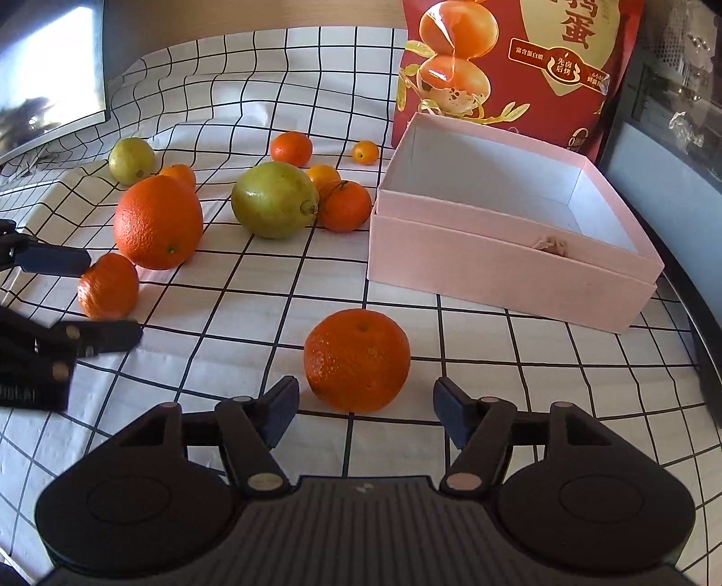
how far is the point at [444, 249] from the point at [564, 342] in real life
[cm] 10.5 cm
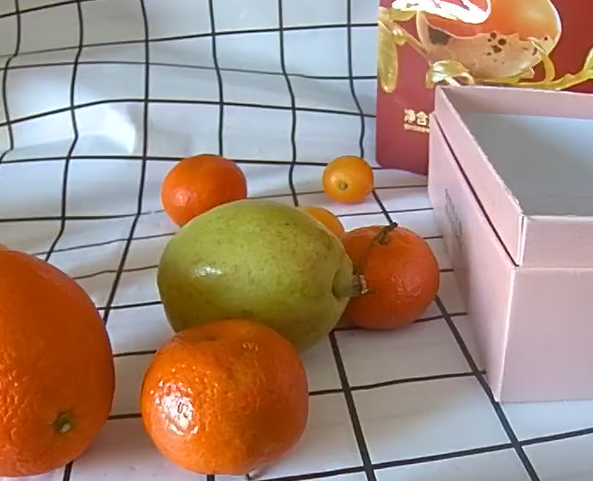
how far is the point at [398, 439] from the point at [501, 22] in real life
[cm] 27.0 cm
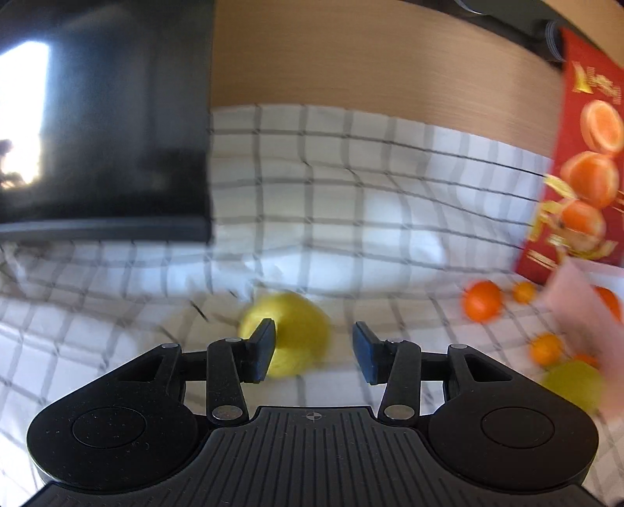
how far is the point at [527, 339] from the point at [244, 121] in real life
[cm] 37.8 cm
